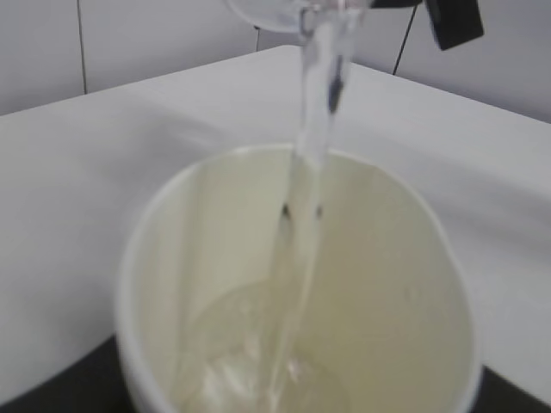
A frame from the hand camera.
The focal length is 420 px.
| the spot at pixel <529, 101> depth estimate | 0.539 m |
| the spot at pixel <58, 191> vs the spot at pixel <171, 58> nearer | The spot at pixel <58, 191> |
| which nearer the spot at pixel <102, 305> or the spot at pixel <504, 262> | The spot at pixel <102, 305> |
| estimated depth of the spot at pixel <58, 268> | 0.222 m |
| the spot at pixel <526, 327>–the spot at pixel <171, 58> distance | 0.428 m |
